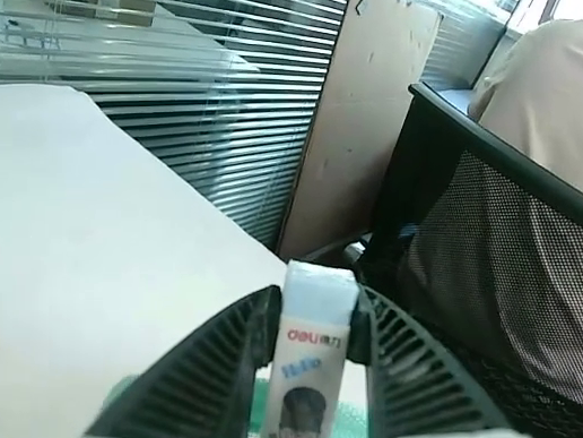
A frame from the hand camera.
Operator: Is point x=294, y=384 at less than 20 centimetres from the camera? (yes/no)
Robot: yes
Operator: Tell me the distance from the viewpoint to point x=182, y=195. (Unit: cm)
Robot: approx. 52.3 centimetres
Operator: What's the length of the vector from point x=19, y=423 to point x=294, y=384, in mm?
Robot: approx. 244 millimetres
